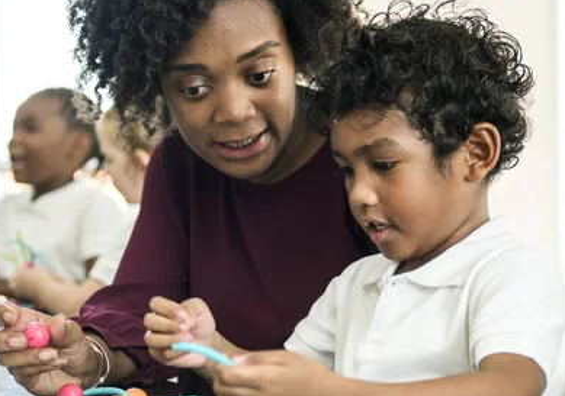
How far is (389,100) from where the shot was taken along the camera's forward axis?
3.52ft

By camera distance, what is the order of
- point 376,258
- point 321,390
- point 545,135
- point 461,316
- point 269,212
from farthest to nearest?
point 545,135
point 269,212
point 376,258
point 461,316
point 321,390

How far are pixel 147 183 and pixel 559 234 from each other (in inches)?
57.2

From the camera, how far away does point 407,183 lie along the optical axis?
106 cm

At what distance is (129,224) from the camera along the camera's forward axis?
254 centimetres

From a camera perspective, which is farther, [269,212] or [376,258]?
[269,212]

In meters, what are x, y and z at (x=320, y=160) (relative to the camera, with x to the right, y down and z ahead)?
(0.05, -0.05, 1.44)

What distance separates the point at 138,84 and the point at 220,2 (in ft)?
0.65

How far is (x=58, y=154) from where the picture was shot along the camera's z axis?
3.05 meters

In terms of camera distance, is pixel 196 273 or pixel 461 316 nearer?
pixel 461 316

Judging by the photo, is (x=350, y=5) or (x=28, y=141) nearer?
(x=350, y=5)

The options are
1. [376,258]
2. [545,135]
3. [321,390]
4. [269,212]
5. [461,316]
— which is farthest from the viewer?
[545,135]

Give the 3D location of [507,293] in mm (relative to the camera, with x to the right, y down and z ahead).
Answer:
(192, 82, 960)

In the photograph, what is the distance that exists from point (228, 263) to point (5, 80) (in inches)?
137

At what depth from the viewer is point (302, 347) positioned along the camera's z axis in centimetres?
119

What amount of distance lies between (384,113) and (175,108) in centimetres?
33

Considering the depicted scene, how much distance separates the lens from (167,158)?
4.99 feet

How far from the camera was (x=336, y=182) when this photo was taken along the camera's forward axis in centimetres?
143

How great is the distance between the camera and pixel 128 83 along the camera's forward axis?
1442 mm

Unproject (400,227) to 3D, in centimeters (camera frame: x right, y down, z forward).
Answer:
(11, 3, 107)

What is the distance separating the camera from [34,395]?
1.12m

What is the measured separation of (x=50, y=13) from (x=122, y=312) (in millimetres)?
3502

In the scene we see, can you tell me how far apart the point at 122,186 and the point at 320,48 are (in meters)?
1.69
